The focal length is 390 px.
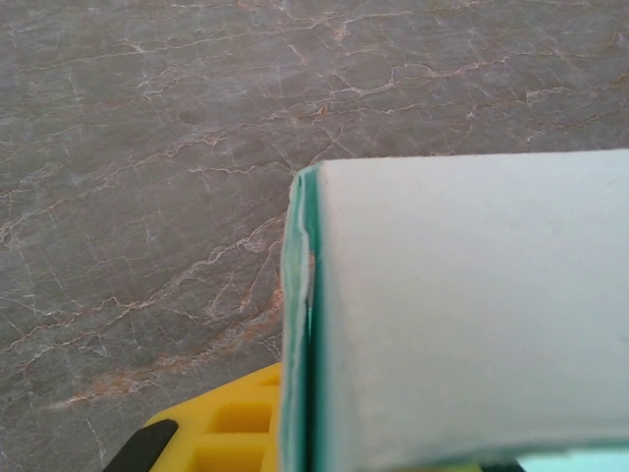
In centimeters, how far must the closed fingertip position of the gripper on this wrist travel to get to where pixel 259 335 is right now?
7.5

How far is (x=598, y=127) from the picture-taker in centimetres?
25.1

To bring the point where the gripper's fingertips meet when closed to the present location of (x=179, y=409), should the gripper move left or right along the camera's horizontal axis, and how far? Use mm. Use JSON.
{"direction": "left", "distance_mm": 24}

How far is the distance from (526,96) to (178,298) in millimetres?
255

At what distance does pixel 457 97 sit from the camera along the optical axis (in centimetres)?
25.3

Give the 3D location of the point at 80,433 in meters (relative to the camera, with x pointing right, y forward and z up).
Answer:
(-0.085, 0.141, -0.072)

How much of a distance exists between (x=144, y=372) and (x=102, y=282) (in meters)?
0.05

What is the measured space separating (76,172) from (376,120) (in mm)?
170

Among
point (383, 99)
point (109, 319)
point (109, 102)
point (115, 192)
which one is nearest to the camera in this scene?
point (109, 319)

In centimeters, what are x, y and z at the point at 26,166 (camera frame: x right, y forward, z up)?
(-14.6, 19.7, 3.6)

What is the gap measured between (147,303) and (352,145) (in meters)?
0.14

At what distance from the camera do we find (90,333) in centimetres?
15.9

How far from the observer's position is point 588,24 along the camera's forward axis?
31.3cm

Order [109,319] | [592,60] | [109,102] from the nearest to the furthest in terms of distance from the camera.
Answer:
[109,319]
[109,102]
[592,60]

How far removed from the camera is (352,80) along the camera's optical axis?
0.828 ft

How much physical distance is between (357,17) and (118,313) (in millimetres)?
262

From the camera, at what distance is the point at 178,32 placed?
10.28 inches

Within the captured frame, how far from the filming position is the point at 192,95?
23.3 centimetres

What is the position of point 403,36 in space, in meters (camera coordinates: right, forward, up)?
(0.069, 0.282, 0.147)

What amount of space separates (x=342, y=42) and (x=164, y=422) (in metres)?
0.27

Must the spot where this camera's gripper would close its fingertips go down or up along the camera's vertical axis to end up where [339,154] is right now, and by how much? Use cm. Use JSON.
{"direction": "up", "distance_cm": 8.1}

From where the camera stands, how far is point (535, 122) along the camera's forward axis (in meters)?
0.25

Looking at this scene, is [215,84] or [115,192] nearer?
[115,192]

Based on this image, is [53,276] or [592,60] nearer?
[53,276]

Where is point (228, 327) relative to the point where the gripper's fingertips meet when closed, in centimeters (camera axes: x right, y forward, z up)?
(-3.6, 7.2, -0.4)

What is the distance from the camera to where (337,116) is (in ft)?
0.77

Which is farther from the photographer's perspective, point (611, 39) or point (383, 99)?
point (611, 39)
